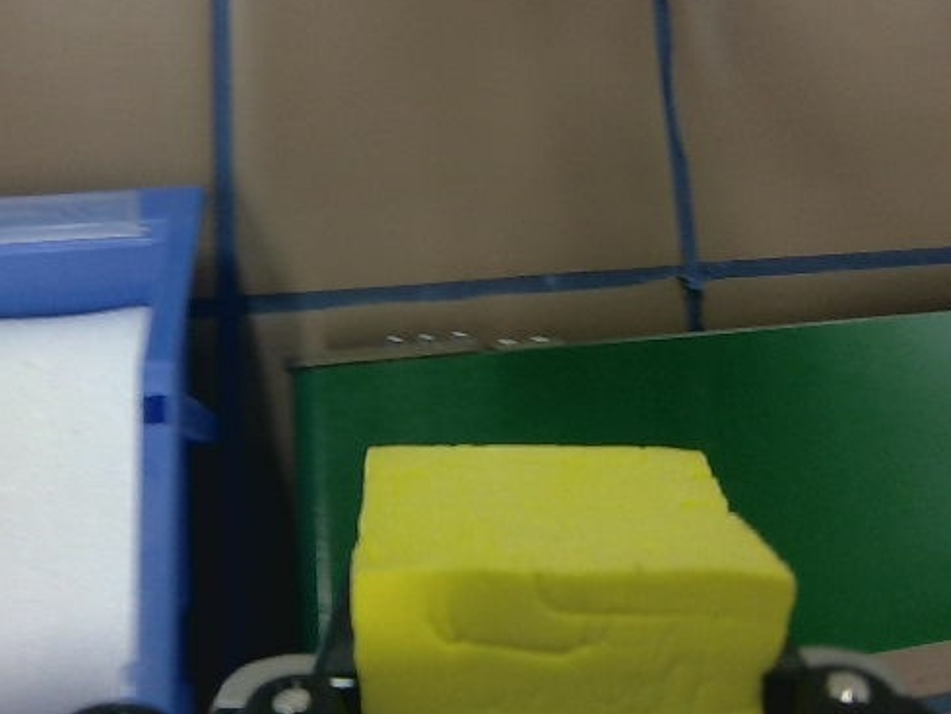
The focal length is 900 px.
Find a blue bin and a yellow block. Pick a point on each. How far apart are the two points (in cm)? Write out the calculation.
Blue bin: pixel (70, 253), depth ≈ 37.8 cm
Yellow block: pixel (563, 596), depth ≈ 11.5 cm
Offset in the image plane ≈ 18.8 cm
Depth offset = 37.8 - 11.5 = 26.3 cm
Straight-line distance = sqrt(offset in the image plane^2 + depth offset^2) = sqrt(18.8^2 + 26.3^2) = 32.3 cm
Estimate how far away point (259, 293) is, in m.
0.449
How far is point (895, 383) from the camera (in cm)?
41.4
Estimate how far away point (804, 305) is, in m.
0.491
